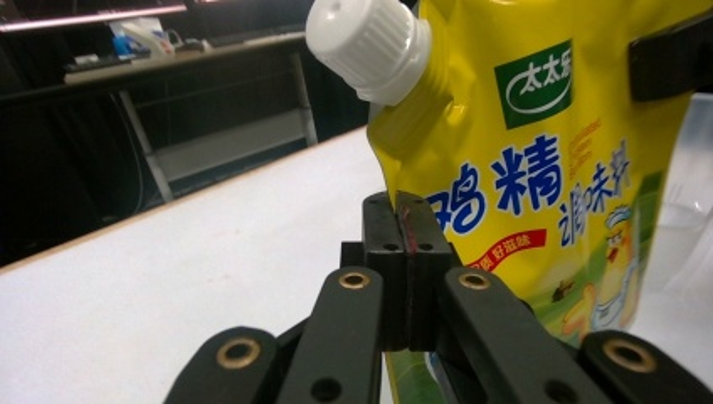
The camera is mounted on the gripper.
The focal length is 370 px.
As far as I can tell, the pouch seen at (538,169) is 109 millimetres from the camera.
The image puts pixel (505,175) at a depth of 107 millimetres.
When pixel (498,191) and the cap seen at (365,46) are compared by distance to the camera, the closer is the cap seen at (365,46).
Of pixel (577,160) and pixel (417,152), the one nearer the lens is pixel (417,152).
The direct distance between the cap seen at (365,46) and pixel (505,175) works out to 56 millimetres.
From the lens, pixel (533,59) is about 112 millimetres away.
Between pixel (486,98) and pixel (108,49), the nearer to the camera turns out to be pixel (486,98).
